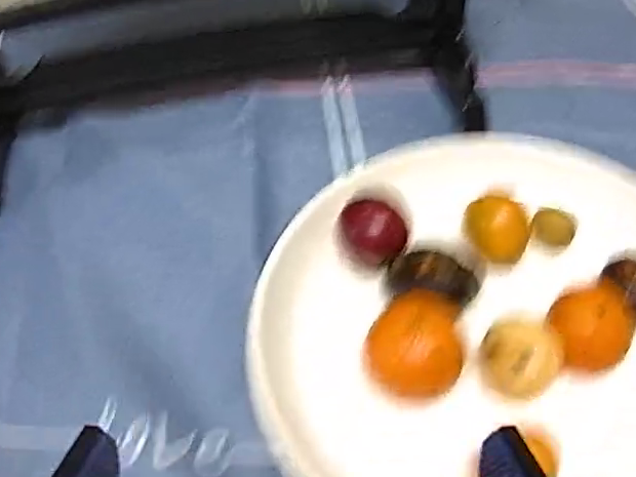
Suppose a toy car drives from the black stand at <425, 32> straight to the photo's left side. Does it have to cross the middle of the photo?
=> yes
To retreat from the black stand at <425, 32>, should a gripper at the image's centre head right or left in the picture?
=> left
